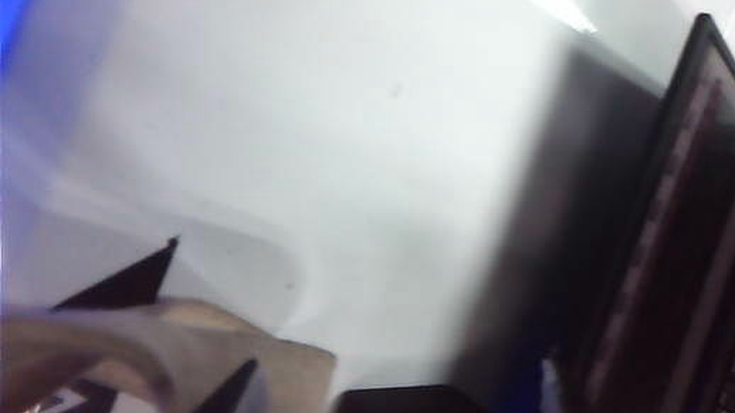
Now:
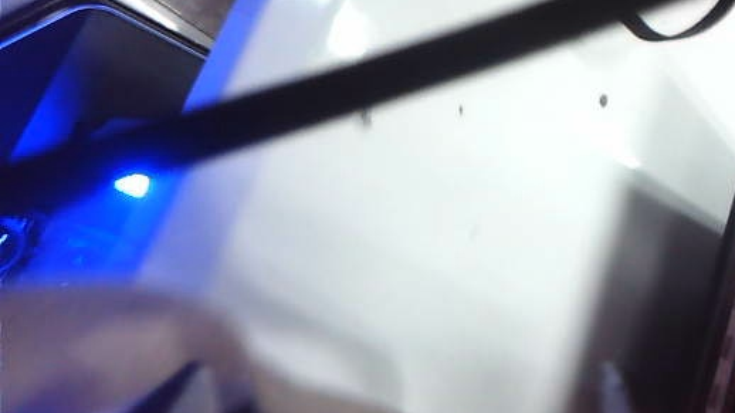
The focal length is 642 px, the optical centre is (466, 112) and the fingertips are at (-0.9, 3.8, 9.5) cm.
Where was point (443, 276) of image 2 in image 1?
[357, 139]
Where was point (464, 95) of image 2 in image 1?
out of view
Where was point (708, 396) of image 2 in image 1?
[632, 255]
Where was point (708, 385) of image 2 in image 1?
[633, 247]
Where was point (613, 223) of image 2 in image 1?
[551, 84]
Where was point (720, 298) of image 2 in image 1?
[652, 163]
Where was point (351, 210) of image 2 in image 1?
[243, 63]
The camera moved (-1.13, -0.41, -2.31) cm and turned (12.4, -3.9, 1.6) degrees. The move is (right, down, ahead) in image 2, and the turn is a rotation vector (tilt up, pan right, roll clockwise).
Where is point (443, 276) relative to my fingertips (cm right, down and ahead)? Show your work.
In image 1: (357, 139)
Lens distortion: small
Without the rotation = (357, 139) rotated by (-12.4, 3.9, -1.6) degrees = (402, 283)
Shift in x = 402 − 443 = -41 px
Pixels from centre = 402 − 466 = -64 px
Depth = (focal length × move right − pixels from centre × move ahead) / shift = (642 × (-1.13) − (-64) × (-2.31)) / (-41) = (-725.46 − 147.84) / (-41) = -873.3 / (-41) = 21.3 cm
Right of the camera = (x − centre x) × depth / focal length = (443 − 466) × 21.3 / 642 = -0.8 cm
Down from the camera = (y − centre y) × depth / focal length = (276 − 112) × 21.3 / 642 = 5.4 cm
Offset = (right, down, depth) − fingertips = (-0.8, 5.4, 21.3) − (-0.9, 3.8, 9.5) = (0.1, 1.6, 11.8) cm
Would the fingertips close on that exact spot? no
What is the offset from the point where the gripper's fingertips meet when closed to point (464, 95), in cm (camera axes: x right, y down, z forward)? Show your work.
In image 1: out of view, so can't triangulate
Depth by eye ≈ 21.8 cm
Right of the camera = (x − centre x) × depth / focal length = (464 − 466) × 21.8 / 642 = -0.1 cm
Down from the camera = (y − centre y) × depth / focal length = (95 − 112) × 21.8 / 642 = -0.6 cm
Offset = (right, down, depth) − fingertips = (-0.1, -0.6, 21.8) − (-0.9, 3.8, 9.5) = (0.8, -4.4, 12.3) cm
Would the fingertips close on that exact spot? no
